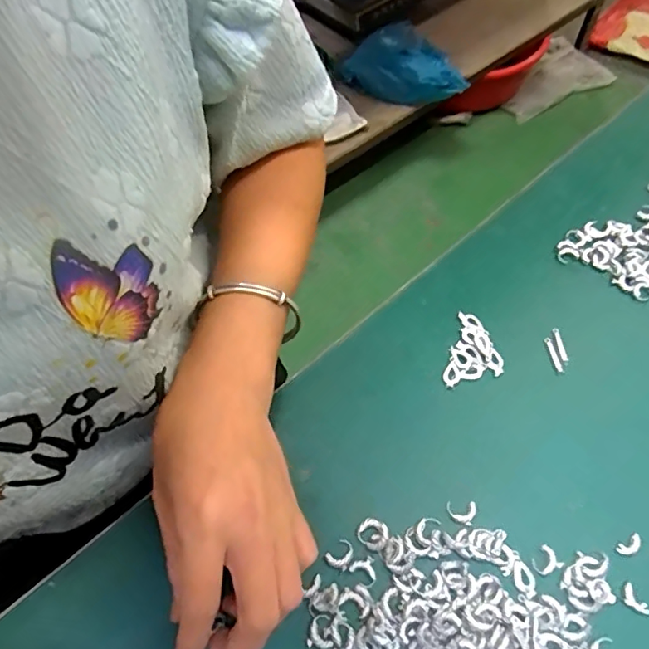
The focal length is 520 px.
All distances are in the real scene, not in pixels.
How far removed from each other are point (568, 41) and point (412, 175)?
745mm

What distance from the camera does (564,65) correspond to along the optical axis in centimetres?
159.9

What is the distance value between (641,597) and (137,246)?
0.283 metres

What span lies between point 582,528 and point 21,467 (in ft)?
0.900

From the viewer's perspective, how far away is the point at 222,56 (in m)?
0.242

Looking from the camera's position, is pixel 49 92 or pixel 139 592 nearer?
pixel 49 92

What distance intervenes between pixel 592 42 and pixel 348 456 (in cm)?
182.8

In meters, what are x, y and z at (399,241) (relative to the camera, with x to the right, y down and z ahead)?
(0.192, -0.211, 1.336)

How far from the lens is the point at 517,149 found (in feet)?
4.569

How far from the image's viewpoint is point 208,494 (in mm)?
218

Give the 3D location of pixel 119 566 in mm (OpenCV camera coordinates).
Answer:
(-104, 123, 266)

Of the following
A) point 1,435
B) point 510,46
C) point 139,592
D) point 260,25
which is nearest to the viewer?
point 1,435

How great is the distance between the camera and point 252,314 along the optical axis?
11.67 inches

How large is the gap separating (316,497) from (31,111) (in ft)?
0.702

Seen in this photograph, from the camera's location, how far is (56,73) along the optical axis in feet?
0.567

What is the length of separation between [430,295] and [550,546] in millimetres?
159

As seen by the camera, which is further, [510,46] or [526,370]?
[510,46]

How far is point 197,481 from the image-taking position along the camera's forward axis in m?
0.220

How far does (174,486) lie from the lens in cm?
22.5

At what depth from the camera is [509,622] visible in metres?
0.243

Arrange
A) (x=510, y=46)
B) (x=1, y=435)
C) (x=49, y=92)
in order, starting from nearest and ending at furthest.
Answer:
(x=49, y=92) → (x=1, y=435) → (x=510, y=46)

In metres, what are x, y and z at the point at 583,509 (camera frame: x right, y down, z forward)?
(0.136, 0.098, 0.276)

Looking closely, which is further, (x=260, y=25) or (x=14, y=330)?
(x=260, y=25)
